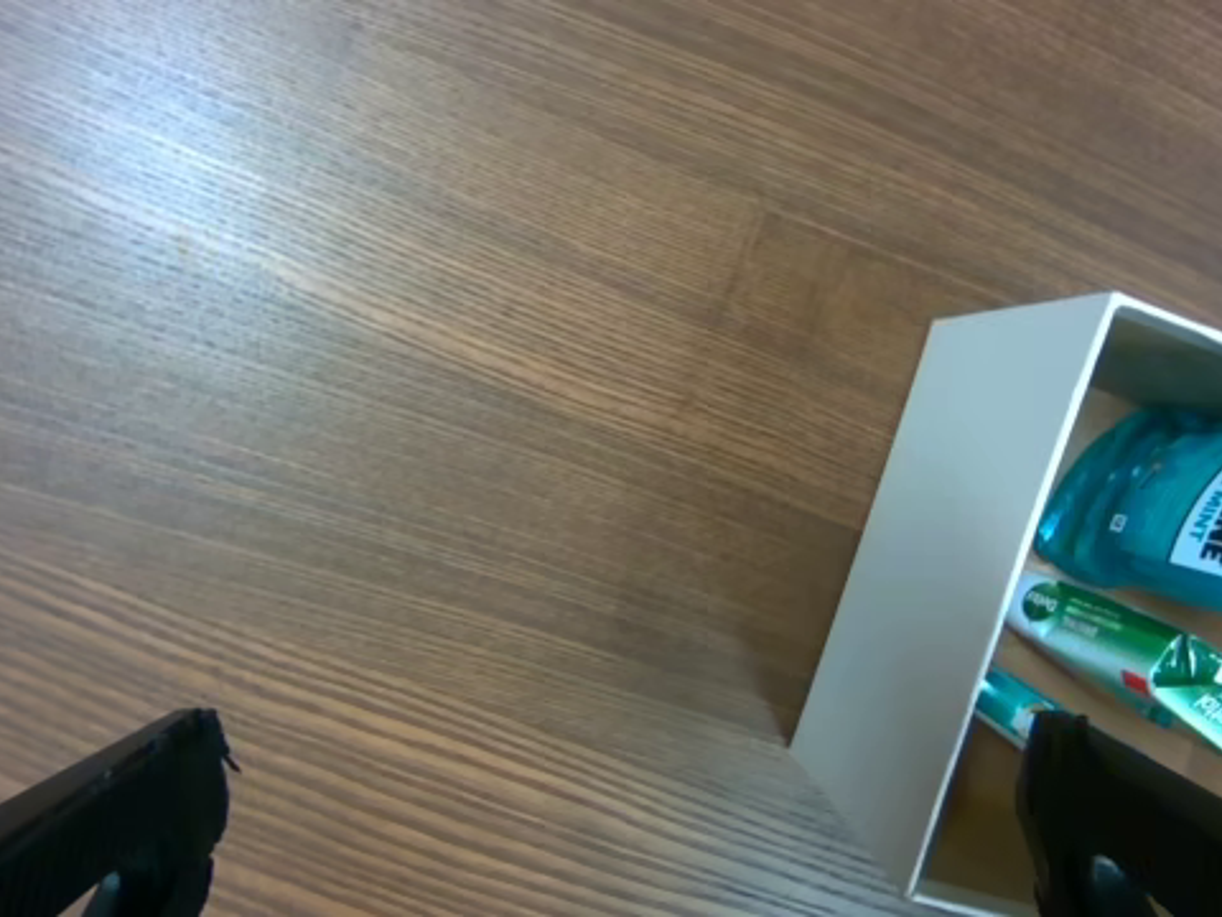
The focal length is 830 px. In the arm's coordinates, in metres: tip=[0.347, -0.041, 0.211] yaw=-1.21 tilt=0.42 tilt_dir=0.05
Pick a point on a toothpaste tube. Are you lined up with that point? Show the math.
Toothpaste tube: at (1172, 676)
Spot straight below the gripper: (543, 517)
Error right in the image ~ 0.191 m
Error up in the image ~ -0.040 m
Image right, in the arm's axes = (cos(yaw), sin(yaw)) = (cos(-1.21), sin(-1.21)) = (0.353, -0.936)
Image up, in the arm's axes = (-sin(yaw), cos(yaw)) = (0.936, 0.353)
Move = error right * image right + error up * image up = 0.191 * (0.353, -0.936) + (-0.040) * (0.936, 0.353) = (0.030, -0.193) m
Target = tip + move = (0.347, -0.041) + (0.030, -0.193) = (0.377, -0.234) m
Distance to move = sqrt(0.030**2 + (-0.193)**2) = 0.195 m
Lined up (within 0.02 m)? 0.195 >= 0.02, so no
